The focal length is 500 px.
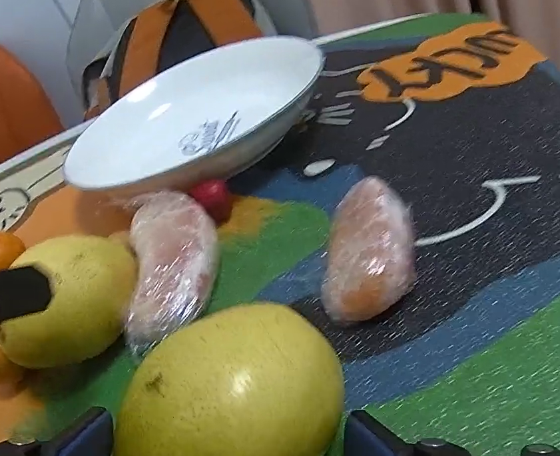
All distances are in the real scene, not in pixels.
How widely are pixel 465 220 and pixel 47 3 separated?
110.9 centimetres

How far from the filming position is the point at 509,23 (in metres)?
1.415

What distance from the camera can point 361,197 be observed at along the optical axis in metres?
0.225

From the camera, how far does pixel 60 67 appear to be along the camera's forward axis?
42.33 inches

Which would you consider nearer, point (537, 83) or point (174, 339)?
point (174, 339)

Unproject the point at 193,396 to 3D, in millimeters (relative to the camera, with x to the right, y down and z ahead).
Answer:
(-23, 46, 129)

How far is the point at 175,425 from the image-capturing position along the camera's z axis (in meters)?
0.126

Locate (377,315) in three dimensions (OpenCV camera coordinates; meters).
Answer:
(0.039, 0.034, 0.194)

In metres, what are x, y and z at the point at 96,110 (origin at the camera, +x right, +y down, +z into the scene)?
(-0.304, -0.206, 0.787)

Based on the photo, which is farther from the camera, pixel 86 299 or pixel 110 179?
pixel 110 179

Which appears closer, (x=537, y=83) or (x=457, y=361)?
(x=457, y=361)

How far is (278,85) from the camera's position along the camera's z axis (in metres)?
0.377

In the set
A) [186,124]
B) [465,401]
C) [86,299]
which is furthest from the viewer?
[186,124]

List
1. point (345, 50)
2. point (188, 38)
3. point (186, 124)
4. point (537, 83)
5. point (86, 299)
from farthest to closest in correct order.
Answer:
1. point (188, 38)
2. point (345, 50)
3. point (186, 124)
4. point (537, 83)
5. point (86, 299)

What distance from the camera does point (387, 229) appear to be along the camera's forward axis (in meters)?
0.203

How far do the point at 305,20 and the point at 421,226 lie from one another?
1.970ft

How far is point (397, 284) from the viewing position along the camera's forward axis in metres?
0.190

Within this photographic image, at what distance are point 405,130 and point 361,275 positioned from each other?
13.9 centimetres

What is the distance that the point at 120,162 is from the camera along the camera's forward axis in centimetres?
37.0

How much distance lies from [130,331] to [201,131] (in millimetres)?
206

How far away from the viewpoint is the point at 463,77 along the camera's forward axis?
329 mm

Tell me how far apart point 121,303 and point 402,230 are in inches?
5.13

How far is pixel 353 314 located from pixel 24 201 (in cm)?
37.4
